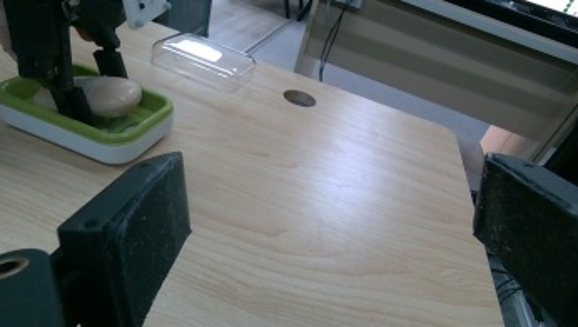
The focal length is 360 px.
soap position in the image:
x=112, y=94
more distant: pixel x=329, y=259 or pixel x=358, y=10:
pixel x=358, y=10
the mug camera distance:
not in view
